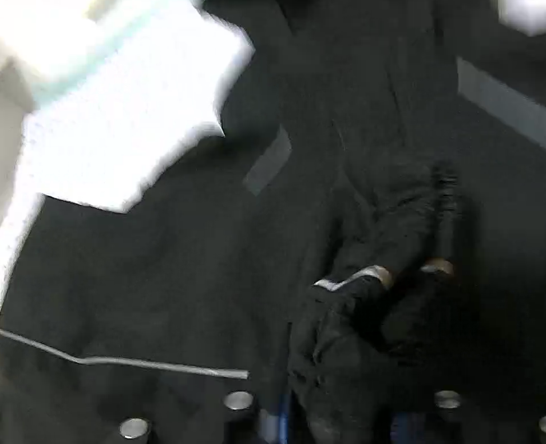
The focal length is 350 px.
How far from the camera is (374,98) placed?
0.652 ft

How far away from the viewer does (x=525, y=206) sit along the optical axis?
0.430 ft

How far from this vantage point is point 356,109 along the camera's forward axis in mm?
203

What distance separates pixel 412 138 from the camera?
0.178 meters

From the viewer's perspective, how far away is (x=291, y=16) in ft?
0.856

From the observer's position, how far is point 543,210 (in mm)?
125
